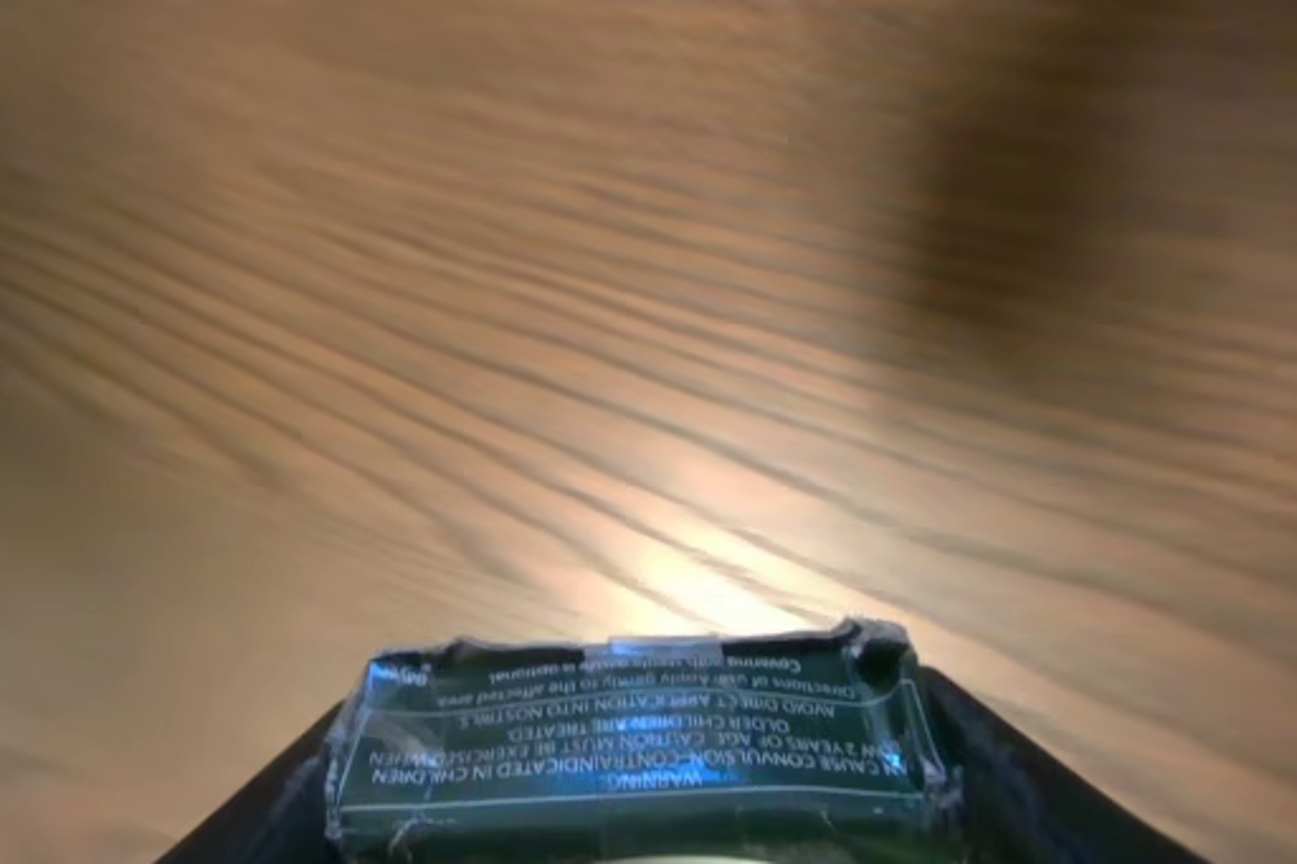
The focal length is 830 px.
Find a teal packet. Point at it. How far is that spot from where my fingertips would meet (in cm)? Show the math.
Where the fingertips would meet: pixel (616, 754), depth ≈ 9.5 cm
Teal packet: pixel (702, 774), depth ≈ 6.6 cm
Ahead = object depth - fingertip depth = 6.6 - 9.5 = -2.9 cm
Right of the fingertips ≈ 0.7 cm
Down from the fingertips ≈ -0.9 cm
Total distance = √(ahead² + right² + down²) = √((-2.9)² + 0.7² + (-0.9)²) = 3.1 cm
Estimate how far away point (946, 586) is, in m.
0.19
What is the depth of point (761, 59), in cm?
18.0
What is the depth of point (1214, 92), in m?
0.15
